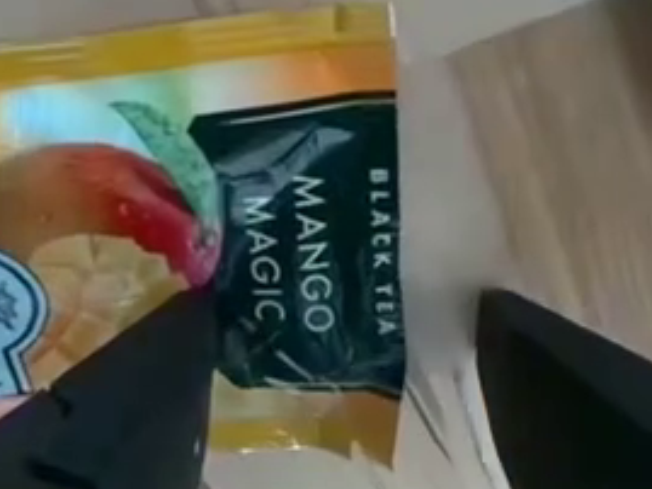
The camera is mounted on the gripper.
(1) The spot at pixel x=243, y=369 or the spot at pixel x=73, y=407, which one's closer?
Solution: the spot at pixel x=73, y=407
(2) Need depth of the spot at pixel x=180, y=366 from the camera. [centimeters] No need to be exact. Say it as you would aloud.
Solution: eight centimetres
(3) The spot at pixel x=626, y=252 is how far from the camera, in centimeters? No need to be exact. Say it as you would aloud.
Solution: nine centimetres
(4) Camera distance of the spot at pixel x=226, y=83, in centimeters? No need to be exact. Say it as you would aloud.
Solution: eight centimetres
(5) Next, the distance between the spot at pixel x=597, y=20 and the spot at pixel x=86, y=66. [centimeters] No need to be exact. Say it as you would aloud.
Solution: five centimetres
